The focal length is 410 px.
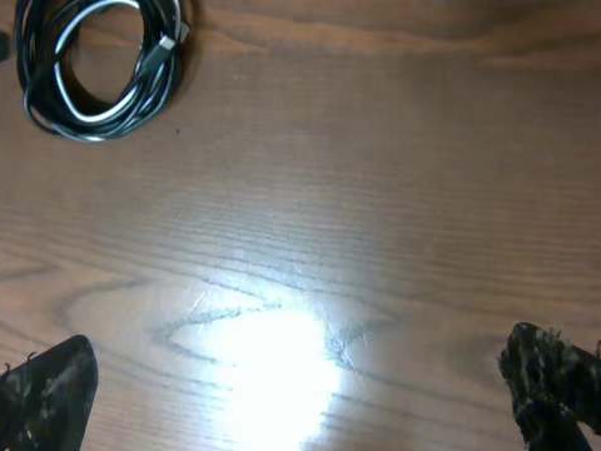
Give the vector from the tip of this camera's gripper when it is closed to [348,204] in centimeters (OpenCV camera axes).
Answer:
(3.7, -4.9, 19.5)

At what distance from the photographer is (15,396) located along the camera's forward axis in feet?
0.225

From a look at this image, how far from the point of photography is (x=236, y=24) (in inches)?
11.08

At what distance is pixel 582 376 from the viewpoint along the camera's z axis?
0.234 ft

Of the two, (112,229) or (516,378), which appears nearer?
(516,378)

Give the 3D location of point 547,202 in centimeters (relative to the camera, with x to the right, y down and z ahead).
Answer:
(16.2, -1.5, 27.0)

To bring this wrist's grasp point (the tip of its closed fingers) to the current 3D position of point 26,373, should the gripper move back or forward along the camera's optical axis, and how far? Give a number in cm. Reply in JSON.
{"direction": "back", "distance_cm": 2.2}

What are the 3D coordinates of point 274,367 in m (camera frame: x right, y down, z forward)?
(-0.020, 0.111, 0.319)

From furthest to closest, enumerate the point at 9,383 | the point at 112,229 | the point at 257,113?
the point at 112,229 → the point at 257,113 → the point at 9,383

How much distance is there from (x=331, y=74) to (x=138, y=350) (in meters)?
0.266

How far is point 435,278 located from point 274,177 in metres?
0.135

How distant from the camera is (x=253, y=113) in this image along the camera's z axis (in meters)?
0.290

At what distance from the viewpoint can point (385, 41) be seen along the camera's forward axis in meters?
0.269

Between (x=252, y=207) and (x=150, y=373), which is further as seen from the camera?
(x=150, y=373)

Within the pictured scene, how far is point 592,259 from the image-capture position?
10.68 inches

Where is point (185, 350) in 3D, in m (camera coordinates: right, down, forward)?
(-0.094, 0.102, 0.329)

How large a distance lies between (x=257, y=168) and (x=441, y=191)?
130 millimetres

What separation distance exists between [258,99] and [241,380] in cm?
21.8

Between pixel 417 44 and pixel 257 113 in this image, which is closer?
pixel 417 44

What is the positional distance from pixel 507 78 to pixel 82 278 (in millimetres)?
351

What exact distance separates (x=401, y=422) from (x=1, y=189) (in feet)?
1.227

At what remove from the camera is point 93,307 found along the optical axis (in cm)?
33.6

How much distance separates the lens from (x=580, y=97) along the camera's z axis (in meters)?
0.257

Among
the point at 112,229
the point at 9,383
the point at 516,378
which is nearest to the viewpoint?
the point at 9,383

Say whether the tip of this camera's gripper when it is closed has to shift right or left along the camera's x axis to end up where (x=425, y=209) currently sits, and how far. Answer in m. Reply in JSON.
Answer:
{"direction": "right", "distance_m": 0.088}

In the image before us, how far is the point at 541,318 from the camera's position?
0.282 metres

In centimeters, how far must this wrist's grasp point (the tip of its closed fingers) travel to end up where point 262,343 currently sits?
23.1
